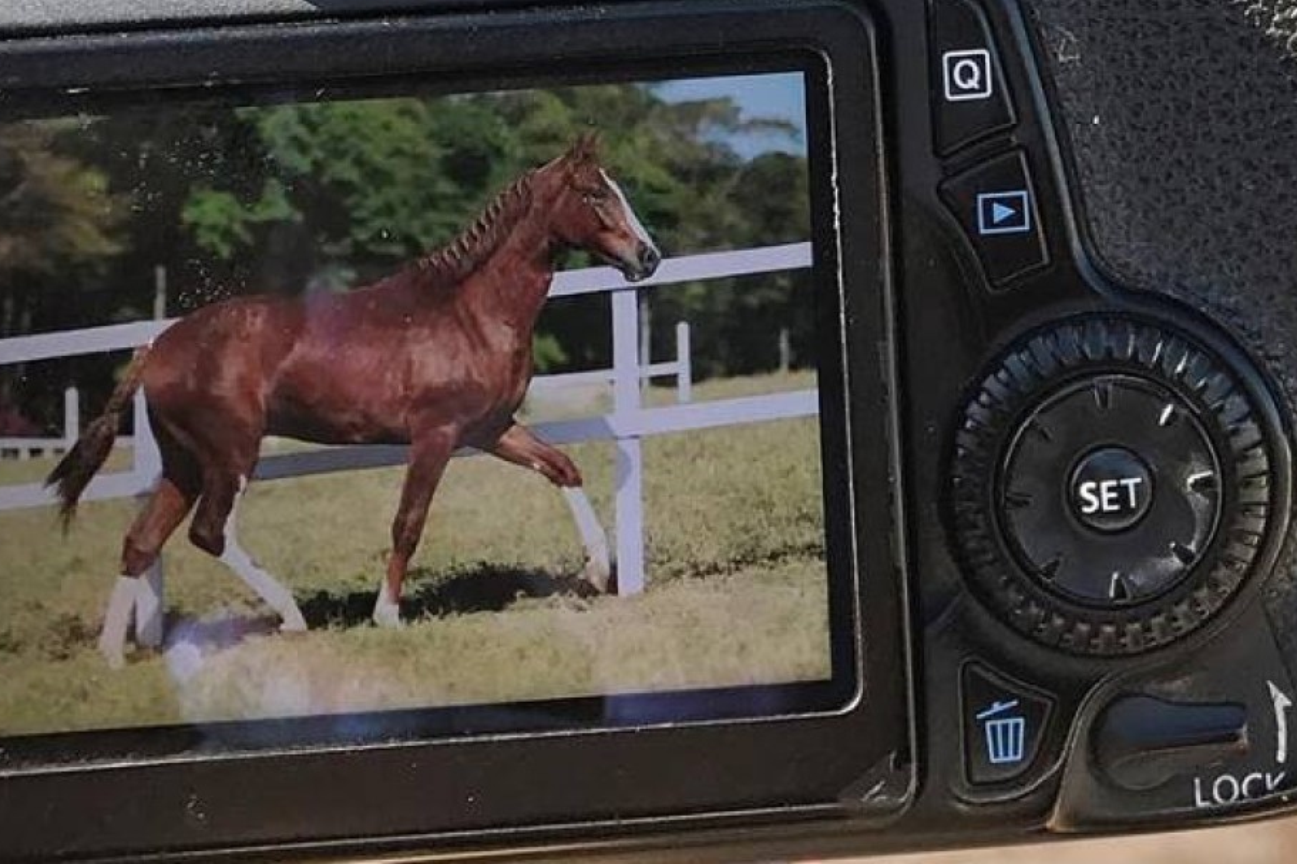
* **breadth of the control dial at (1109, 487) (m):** 0.02
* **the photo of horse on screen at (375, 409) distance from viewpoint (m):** 0.20
